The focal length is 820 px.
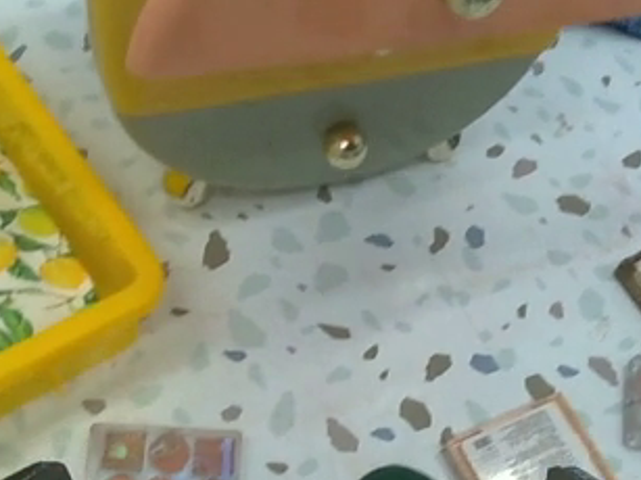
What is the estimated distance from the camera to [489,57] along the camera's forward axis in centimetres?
41.8

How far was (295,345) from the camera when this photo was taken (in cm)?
42.2

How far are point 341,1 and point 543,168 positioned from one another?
0.906ft

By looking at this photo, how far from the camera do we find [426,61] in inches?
15.94

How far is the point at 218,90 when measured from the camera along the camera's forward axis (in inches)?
14.67

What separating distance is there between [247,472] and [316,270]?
0.121 metres

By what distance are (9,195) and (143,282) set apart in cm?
11.7

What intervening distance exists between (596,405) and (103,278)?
0.862ft

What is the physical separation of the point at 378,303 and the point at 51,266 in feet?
0.555

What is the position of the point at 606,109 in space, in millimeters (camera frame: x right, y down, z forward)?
(190, -86, 548)

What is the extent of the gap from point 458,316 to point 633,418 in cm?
10.7

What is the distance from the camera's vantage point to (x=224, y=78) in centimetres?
36.9

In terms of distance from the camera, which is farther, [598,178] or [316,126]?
[598,178]

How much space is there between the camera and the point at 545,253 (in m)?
0.475

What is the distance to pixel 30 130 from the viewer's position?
0.408 metres

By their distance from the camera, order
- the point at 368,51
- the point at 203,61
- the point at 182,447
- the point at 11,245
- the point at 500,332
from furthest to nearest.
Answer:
the point at 500,332
the point at 11,245
the point at 182,447
the point at 368,51
the point at 203,61

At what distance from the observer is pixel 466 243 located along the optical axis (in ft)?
1.548

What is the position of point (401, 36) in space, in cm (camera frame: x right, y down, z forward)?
(2.9, -7.0, 29.3)

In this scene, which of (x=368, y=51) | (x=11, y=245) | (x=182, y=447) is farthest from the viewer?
(x=11, y=245)

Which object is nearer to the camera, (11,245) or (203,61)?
(203,61)

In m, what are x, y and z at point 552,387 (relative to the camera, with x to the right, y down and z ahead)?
(0.124, 0.079, 0.426)

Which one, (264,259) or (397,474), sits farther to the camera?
(264,259)

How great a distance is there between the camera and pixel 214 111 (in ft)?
1.260
